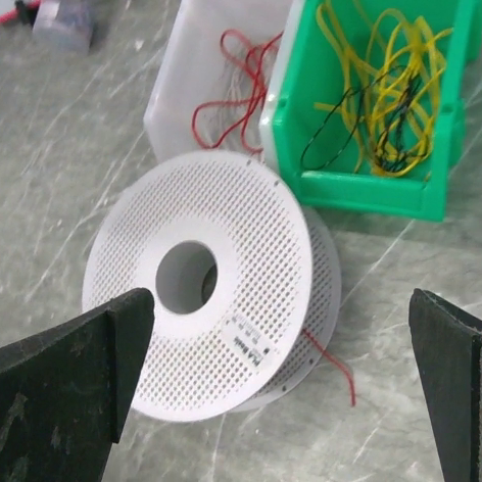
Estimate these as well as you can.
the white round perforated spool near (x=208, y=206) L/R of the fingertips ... left
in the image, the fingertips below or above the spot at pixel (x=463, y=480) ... above
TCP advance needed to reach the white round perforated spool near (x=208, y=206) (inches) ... 6
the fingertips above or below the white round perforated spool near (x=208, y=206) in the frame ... below
